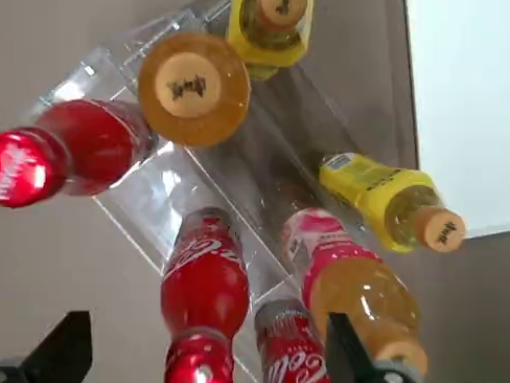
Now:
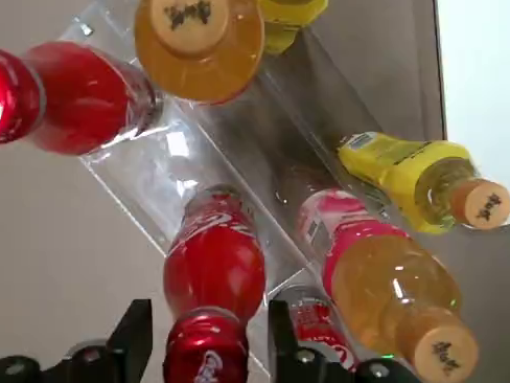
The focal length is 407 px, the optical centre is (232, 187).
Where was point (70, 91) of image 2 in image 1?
[87, 150]
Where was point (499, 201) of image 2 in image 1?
[454, 228]
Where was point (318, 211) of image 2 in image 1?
[299, 231]
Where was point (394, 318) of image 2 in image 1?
[362, 332]
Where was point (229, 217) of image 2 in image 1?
[218, 243]
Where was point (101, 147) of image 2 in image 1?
[112, 185]
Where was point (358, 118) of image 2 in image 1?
[339, 138]
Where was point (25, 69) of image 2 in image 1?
[56, 142]
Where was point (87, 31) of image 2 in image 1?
[91, 72]
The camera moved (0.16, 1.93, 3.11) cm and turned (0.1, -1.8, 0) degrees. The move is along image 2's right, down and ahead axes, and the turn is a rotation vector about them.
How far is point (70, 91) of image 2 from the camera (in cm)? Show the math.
In image 1: (87, 150)
Lens distortion: small
Without the rotation = (87, 150) rotated by (-0.1, 1.8, 0) degrees = (101, 151)
Shift in y = 151 - 91 = 60 px
Pixels from centre = 151 - 187 = -36 px
Depth = (focal length * move down - pixels from centre * move ahead) / shift = (407 * 1.93 - (-36) * 3.11) / 60 = (785.51 - (-111.96)) / 60 = 897.47 / 60 = 15.0 cm
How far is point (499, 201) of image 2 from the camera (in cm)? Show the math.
In image 1: (454, 228)
Lens distortion: small
Without the rotation = (454, 228) rotated by (-0.1, 1.8, 0) degrees = (471, 229)
Shift in x = 471 - 499 = -28 px
Pixels from centre = 471 - 232 = 239 px
Depth = (focal length * move right - pixels from centre * move ahead) / shift = (407 * 0.16 - 239 * 3.11) / (-28) = (65.12 - 743.29) / (-28) = -678.17 / (-28) = 24.2 cm
